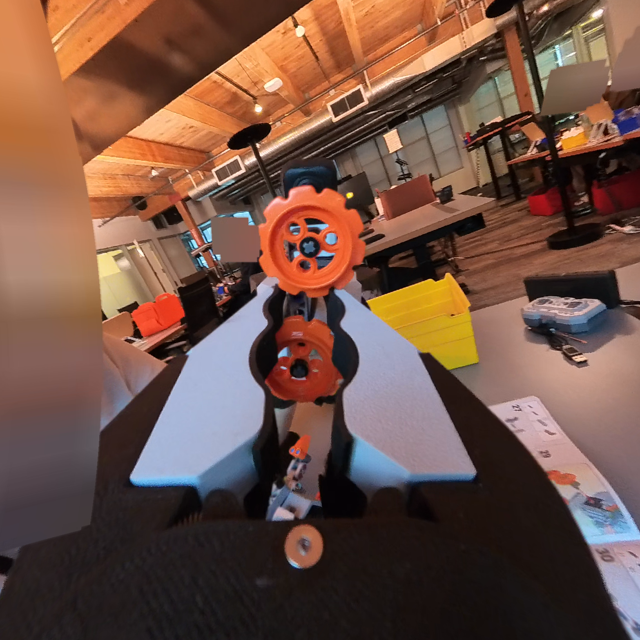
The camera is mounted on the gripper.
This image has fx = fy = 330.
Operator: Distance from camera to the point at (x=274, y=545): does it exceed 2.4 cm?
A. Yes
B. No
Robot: A. Yes
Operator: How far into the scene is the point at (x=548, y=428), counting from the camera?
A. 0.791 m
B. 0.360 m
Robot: B. 0.360 m
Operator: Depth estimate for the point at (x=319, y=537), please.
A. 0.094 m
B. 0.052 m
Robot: B. 0.052 m
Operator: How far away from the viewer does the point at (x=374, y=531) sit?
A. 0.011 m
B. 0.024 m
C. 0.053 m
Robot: C. 0.053 m
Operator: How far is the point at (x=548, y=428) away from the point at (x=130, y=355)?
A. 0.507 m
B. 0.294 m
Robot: A. 0.507 m
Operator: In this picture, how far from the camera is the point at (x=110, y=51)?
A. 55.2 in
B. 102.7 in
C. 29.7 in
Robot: B. 102.7 in
